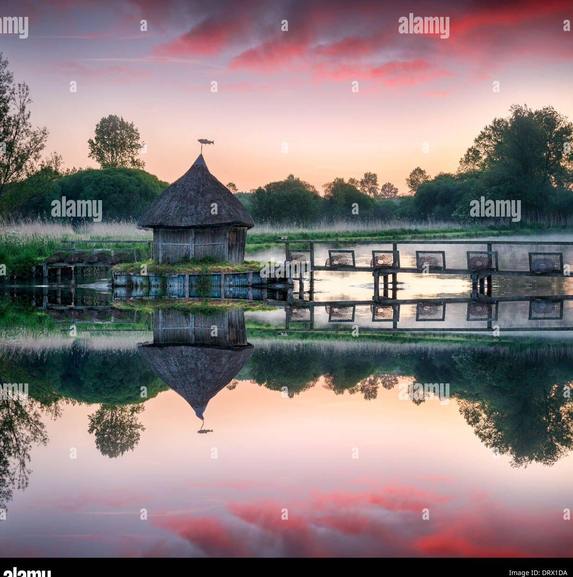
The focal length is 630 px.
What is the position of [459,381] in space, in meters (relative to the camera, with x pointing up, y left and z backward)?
(-1.34, -2.48, -9.03)

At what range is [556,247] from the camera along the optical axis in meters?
45.6

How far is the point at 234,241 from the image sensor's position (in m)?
28.1

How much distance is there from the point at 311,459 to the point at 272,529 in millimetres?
1365

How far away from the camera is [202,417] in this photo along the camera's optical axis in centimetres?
724

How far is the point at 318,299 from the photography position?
23.3 m

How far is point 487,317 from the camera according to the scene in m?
17.5

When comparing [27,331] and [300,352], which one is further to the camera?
[27,331]

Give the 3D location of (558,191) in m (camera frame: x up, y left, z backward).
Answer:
(9.77, -27.48, -63.80)

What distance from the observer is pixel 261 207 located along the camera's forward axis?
72.5 m

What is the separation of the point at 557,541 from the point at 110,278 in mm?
33014

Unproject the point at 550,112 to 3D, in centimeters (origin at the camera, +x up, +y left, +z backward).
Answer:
(1895, -2837, -6780)

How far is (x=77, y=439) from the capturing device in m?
6.37

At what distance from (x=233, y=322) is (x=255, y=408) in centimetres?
775

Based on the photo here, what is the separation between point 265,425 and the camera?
6869 millimetres

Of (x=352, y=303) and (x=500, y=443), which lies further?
(x=352, y=303)

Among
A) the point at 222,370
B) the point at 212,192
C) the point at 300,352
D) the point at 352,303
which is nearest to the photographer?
the point at 222,370

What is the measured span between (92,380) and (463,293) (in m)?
19.7

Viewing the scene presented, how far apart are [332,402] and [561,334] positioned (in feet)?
26.8

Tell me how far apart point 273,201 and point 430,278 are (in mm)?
36074

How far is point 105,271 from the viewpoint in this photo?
4492cm

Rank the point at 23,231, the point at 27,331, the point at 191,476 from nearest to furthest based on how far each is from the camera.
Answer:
the point at 191,476, the point at 27,331, the point at 23,231

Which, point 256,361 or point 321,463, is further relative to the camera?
point 256,361
